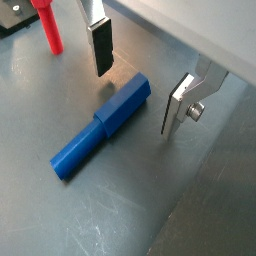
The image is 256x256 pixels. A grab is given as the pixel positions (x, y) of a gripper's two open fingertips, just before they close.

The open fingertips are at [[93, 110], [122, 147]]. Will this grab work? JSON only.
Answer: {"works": true}

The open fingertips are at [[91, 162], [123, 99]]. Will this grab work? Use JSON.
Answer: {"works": false, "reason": "too_narrow"}

